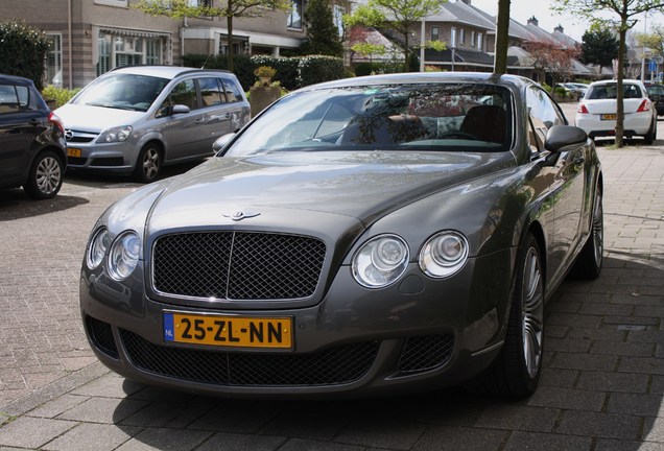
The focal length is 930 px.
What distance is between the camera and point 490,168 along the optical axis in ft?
14.6

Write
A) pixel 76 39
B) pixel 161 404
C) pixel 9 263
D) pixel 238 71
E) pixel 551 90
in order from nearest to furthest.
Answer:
pixel 161 404 → pixel 9 263 → pixel 76 39 → pixel 238 71 → pixel 551 90

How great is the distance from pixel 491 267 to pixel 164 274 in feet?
4.32

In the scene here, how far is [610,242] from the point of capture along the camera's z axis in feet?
27.4

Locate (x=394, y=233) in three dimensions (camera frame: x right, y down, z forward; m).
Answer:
(0.24, 0.03, 3.65)

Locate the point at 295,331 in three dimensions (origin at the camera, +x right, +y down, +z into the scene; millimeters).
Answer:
(-137, 403, 3545)

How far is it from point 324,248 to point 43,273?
13.9 feet

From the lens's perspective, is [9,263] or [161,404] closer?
[161,404]

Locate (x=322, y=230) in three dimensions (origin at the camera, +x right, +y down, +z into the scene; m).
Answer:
(-0.04, 0.02, 3.63)

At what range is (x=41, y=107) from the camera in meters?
11.7

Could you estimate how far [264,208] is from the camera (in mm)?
3811

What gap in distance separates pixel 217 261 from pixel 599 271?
406cm

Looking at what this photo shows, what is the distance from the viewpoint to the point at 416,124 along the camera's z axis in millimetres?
5031

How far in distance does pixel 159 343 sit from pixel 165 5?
30.1 m

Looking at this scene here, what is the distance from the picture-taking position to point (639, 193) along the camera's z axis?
12195 mm

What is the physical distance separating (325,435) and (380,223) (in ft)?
2.89

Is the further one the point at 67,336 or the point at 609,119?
the point at 609,119

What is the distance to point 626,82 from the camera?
22.8 meters

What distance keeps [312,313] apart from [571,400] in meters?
1.33

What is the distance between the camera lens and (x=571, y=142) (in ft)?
16.9

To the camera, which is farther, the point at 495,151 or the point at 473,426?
the point at 495,151

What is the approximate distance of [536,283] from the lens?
14.3 ft

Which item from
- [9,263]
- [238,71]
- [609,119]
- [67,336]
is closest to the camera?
[67,336]
